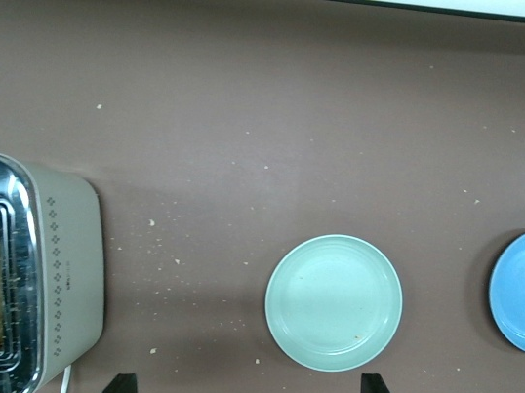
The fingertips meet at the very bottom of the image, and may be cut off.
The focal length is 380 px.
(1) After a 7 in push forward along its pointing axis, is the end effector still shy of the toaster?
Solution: yes
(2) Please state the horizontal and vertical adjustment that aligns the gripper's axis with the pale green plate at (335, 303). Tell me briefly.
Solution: Go 3.9 in to the right and 2.7 in down.
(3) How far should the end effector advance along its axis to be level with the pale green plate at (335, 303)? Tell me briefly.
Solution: 15.4 in or so.
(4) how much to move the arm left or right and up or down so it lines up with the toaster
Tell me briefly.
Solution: Move 8.5 in to the left and 0.1 in up.
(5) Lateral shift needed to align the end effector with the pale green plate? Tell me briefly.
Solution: Should be 3.9 in to the right.
